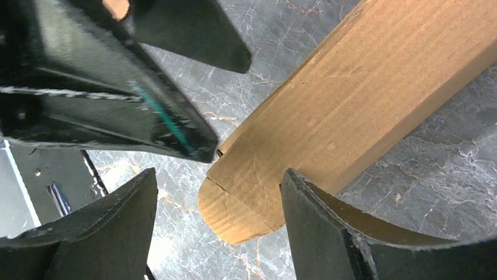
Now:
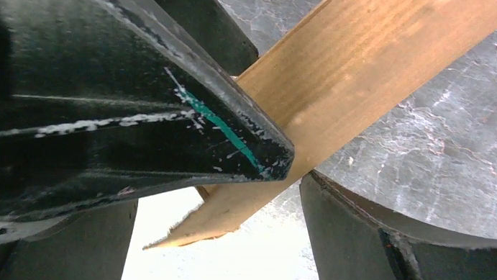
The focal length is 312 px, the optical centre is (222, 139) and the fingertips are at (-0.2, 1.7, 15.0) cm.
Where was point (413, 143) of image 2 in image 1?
[470, 195]
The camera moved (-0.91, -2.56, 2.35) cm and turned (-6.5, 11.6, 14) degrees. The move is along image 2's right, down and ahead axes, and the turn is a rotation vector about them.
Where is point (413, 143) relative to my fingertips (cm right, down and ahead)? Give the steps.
Same point in image 1: (470, 195)
Lens distortion: small
Corrected for the turn = (470, 195) rotated by (6.5, -11.6, -14) degrees = (381, 108)
Shift in y = 108 − 143 = -35 px
Pixels from centre = 108 − 139 = -31 px
Depth = (focal length × move down − pixels from centre × move ahead) ÷ shift = (312 × (-2.56) − (-31) × 2.35) ÷ (-35) = (-798.72 − (-72.85)) ÷ (-35) = -725.87 ÷ (-35) = 20.7 cm
Right of the camera ≈ 12.9 cm
Down from the camera ≈ 0.3 cm
Offset = (right, down, depth) − fingertips = (12.9, 0.3, 20.7) − (-0.2, 1.7, 15.0) = (13.1, -1.4, 5.7) cm
Between the fingers? no
